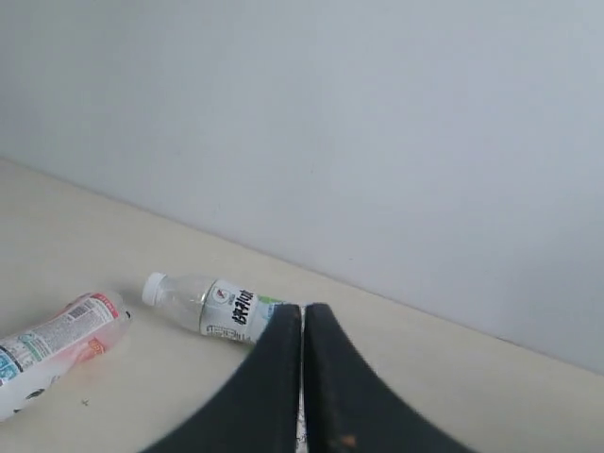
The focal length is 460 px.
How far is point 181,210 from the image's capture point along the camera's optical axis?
0.819 meters

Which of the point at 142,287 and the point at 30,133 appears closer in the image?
the point at 142,287

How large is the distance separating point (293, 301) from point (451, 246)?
0.243 meters

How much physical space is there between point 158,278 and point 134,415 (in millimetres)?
169

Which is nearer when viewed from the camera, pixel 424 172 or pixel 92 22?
pixel 424 172

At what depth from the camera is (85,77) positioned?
2.594 feet

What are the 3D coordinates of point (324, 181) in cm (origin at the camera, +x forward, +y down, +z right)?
(70.7, -4.0, 3.6)

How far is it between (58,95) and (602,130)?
833 mm

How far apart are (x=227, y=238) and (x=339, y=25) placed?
15.34 inches

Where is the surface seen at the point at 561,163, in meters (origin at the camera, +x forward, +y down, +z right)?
(0.588, -0.056, 0.326)

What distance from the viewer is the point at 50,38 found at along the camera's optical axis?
78.6 centimetres

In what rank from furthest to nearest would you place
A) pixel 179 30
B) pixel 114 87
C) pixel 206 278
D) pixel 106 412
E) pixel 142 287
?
pixel 114 87, pixel 179 30, pixel 142 287, pixel 206 278, pixel 106 412

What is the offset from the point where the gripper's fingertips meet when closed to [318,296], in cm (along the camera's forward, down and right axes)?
(58.3, 10.2, 2.8)

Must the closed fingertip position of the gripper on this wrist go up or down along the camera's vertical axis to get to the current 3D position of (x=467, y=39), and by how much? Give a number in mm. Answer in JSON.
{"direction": "up", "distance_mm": 239}

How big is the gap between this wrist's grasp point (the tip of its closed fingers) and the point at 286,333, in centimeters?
2.4

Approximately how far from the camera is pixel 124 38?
738 mm

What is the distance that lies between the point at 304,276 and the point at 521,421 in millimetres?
350

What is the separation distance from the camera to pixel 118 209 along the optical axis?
824 mm

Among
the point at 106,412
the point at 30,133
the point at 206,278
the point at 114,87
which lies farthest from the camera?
the point at 30,133

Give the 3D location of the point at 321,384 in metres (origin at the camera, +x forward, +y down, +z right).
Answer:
(0.081, 0.030, 0.004)

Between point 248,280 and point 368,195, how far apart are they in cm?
22.1

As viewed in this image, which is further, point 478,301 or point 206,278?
point 478,301

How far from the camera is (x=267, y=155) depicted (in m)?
0.724

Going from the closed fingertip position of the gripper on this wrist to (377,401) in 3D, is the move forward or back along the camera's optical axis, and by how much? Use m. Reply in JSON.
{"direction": "back", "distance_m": 0.046}

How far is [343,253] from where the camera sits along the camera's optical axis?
2.427 feet

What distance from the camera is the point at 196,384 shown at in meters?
0.508

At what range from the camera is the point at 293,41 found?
648mm
